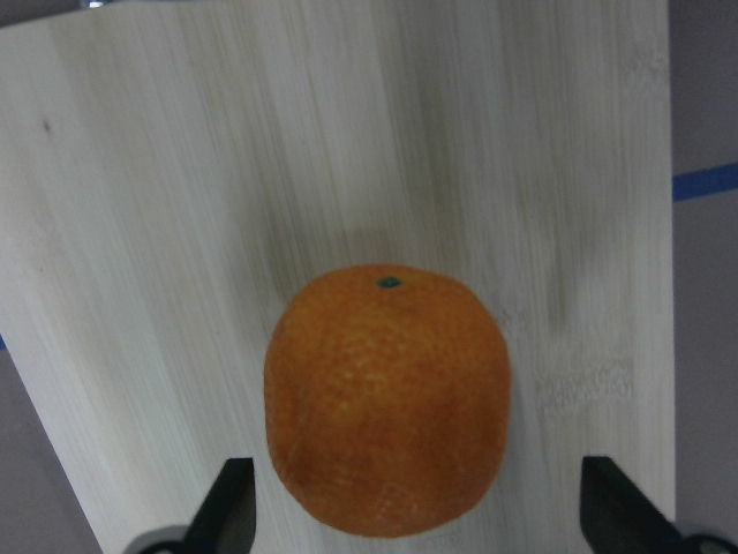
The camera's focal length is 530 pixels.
To face the orange located at (388,368) head-on, the hand should translate 1 cm to the left and 4 cm up.
